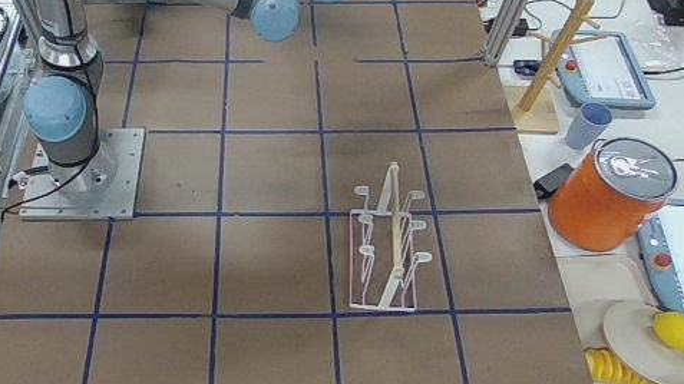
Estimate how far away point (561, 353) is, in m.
1.014
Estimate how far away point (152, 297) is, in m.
1.084
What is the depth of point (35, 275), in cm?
110.7
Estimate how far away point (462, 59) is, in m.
1.409
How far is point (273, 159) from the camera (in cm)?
125.6
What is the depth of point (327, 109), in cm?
133.3
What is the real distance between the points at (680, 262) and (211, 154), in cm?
107.6
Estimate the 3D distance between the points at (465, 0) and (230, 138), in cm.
83.6
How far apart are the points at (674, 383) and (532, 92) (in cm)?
75.6
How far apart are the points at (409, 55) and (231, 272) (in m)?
0.792
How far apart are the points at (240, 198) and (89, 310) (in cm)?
39.9
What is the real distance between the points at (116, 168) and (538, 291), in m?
0.947
